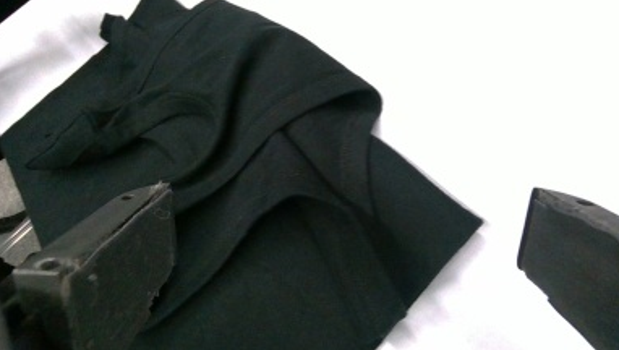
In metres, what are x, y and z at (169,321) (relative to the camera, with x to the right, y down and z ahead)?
(-0.082, 0.086, 0.206)

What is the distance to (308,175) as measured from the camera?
191 millimetres

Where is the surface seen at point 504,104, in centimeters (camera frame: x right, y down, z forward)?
(11.2, -4.1, 20.0)

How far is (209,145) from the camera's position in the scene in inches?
8.66

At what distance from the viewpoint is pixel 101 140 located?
26.1 cm

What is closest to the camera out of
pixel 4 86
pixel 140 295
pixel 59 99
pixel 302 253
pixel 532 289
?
pixel 140 295

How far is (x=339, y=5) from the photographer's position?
27.6 centimetres

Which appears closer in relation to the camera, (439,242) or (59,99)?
(439,242)

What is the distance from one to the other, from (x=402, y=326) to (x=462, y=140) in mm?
106

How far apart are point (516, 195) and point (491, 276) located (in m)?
0.044

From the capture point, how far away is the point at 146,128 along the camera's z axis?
0.884 ft

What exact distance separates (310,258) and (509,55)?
0.561 feet

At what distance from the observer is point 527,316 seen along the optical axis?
15.5cm

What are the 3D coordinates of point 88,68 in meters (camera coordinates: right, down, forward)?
(-0.221, -0.106, 0.347)

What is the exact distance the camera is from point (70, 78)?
35.0cm

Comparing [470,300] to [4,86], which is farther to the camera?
[4,86]

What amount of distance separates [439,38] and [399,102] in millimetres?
57

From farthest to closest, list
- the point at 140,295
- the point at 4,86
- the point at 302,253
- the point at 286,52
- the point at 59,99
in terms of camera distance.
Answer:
1. the point at 4,86
2. the point at 59,99
3. the point at 286,52
4. the point at 302,253
5. the point at 140,295

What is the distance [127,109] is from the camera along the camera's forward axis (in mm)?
272

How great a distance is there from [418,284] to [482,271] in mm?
30

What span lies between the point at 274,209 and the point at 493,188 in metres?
0.122

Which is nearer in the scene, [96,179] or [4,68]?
[96,179]

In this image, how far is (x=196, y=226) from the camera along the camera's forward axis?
22.7 centimetres
